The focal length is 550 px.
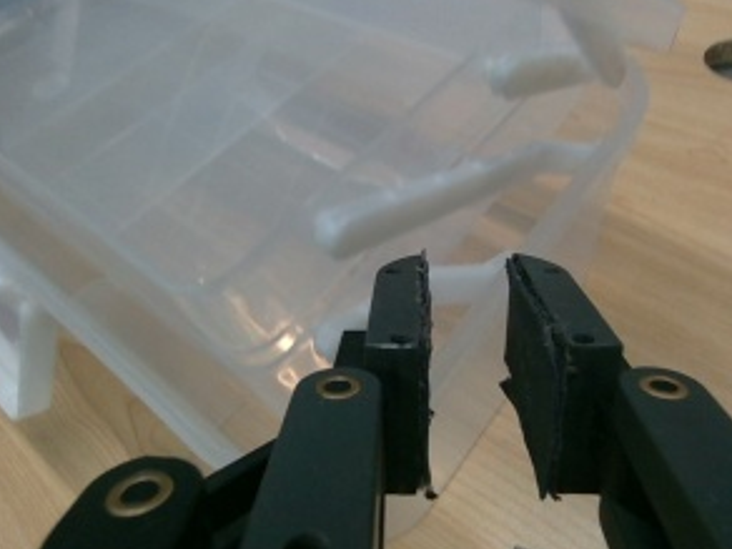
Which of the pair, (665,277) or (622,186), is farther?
(622,186)

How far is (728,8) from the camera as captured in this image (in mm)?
360

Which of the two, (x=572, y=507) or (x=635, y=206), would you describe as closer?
(x=572, y=507)

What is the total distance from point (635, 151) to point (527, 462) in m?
0.189

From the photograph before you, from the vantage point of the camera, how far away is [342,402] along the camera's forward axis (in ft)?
0.226

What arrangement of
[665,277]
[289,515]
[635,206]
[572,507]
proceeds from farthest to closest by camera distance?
[635,206], [665,277], [572,507], [289,515]

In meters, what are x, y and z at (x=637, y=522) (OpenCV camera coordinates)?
(0.033, 0.030, 0.063)

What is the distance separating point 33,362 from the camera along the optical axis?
0.652ft

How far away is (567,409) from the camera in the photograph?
72 mm

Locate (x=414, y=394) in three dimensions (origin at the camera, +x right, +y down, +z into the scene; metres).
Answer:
(0.007, 0.017, 0.077)

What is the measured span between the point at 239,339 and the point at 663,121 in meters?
0.266

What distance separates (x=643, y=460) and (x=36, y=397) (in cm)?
21.0

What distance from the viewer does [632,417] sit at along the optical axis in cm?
6.2

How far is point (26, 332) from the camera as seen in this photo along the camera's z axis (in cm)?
19.1

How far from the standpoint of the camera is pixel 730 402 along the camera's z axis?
203mm

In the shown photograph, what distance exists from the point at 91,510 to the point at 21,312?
155 millimetres

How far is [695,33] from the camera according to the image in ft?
1.146

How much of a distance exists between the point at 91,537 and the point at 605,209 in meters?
0.272

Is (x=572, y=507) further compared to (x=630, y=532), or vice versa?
(x=572, y=507)

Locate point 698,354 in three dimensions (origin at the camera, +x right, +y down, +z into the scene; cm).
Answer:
(14.0, 3.4, 21.7)

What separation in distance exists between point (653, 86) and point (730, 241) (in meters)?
0.129

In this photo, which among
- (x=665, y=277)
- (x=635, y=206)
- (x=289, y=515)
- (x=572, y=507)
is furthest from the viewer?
(x=635, y=206)

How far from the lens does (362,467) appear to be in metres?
0.057
